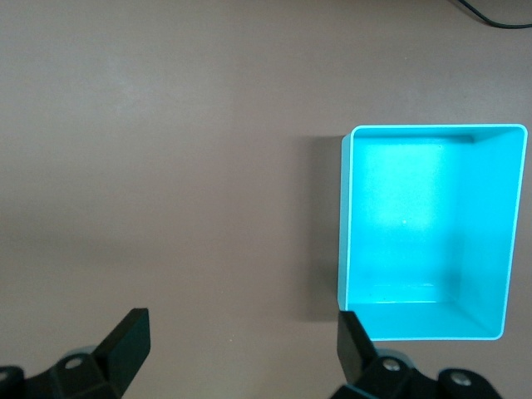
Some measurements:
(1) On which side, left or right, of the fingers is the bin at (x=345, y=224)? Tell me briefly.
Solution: Relative to the gripper, the bin at (x=345, y=224) is on the right.
